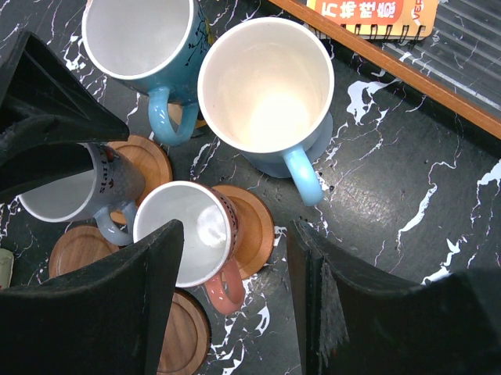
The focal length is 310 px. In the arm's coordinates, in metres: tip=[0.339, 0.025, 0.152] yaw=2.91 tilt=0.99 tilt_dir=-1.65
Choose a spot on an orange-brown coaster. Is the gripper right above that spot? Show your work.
Orange-brown coaster: at (254, 250)
Where the gripper would land: (269, 222)
Gap right in the image ≈ -0.014 m
Gap up in the image ≈ -0.025 m
Image right, in the arm's axes = (cos(yaw), sin(yaw)) = (cos(2.91), sin(2.91)) = (-0.973, 0.230)
Image up, in the arm's axes = (-sin(yaw), cos(yaw)) = (-0.230, -0.973)
Move = gap right × image right + gap up × image up = -0.014 × (-0.973, 0.230) + (-0.025) × (-0.230, -0.973) = (0.019, 0.021) m
Goal = tip + move = (0.339, 0.025) + (0.019, 0.021) = (0.358, 0.046) m
Distance to move = √(0.019² + 0.021²) = 0.028 m
Lined up (within 0.02 m)? 0.028 ≥ 0.02, so no
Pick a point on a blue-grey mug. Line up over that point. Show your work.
Blue-grey mug: at (149, 43)
Where the gripper would land: (269, 222)
Gap right in the image ≈ -0.094 m
Gap up in the image ≈ 0.149 m
Image right, in the arm's axes = (cos(yaw), sin(yaw)) = (cos(2.91), sin(2.91)) = (-0.973, 0.230)
Image up, in the arm's axes = (-sin(yaw), cos(yaw)) = (-0.230, -0.973)
Move = gap right × image right + gap up × image up = -0.094 × (-0.973, 0.230) + 0.149 × (-0.230, -0.973) = (0.057, -0.167) m
Goal = tip + move = (0.339, 0.025) + (0.057, -0.167) = (0.396, -0.142) m
Distance to move = √(0.057² + (-0.167)²) = 0.176 m
Lined up already (within 0.02 m)? 0.176 ≥ 0.02, so no
